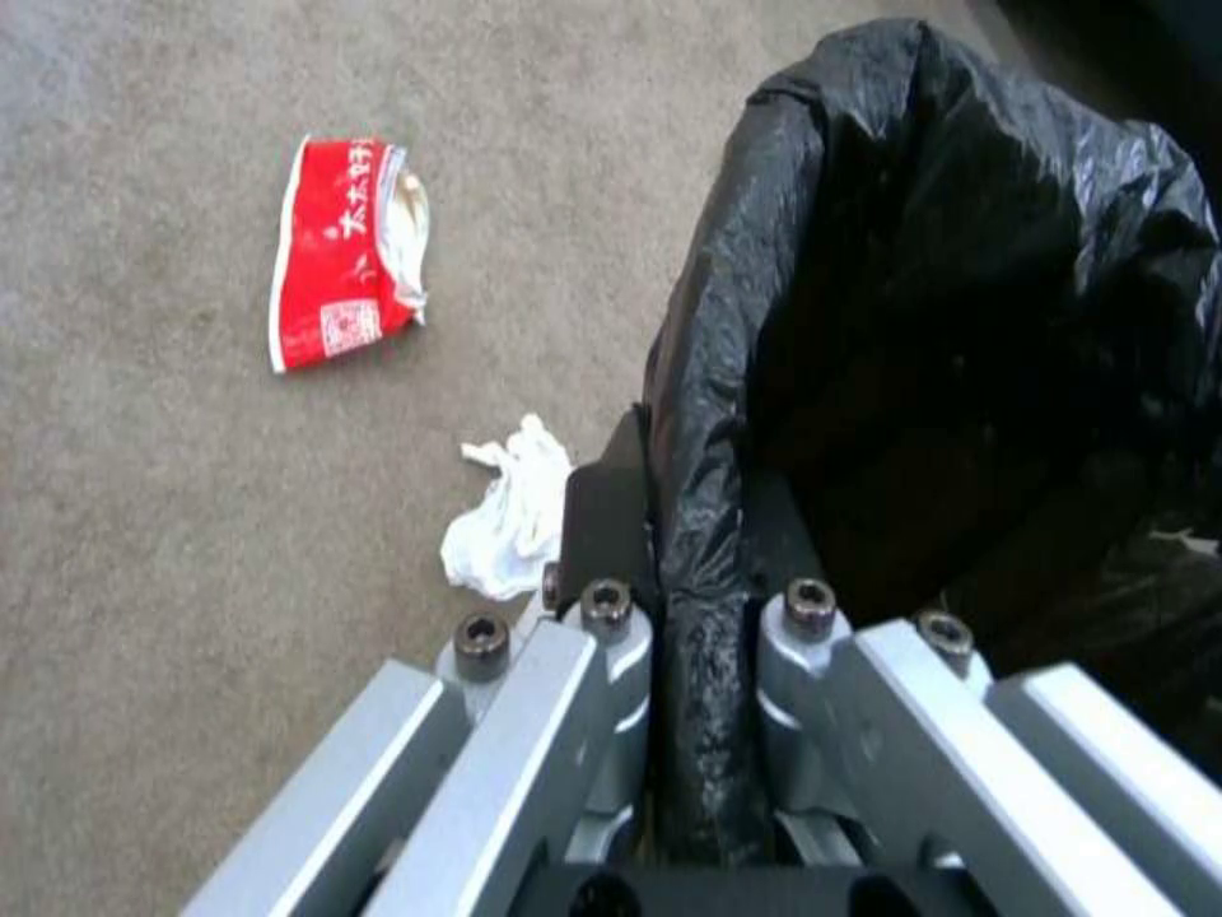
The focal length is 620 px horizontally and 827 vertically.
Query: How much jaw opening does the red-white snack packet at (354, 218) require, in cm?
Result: 9.7 cm
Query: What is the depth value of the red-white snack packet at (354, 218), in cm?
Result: 43.8 cm
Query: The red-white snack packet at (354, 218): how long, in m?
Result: 0.144 m
